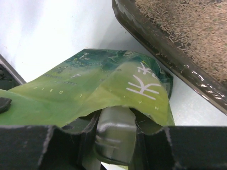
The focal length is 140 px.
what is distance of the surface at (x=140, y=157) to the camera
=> 6.2 centimetres.
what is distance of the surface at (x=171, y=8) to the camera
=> 26.9 centimetres.
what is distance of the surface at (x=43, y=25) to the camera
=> 41.3 centimetres.
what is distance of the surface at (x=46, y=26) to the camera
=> 41.0 centimetres.
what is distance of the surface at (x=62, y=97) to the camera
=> 14.0 centimetres.
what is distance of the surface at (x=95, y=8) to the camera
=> 33.7 centimetres.
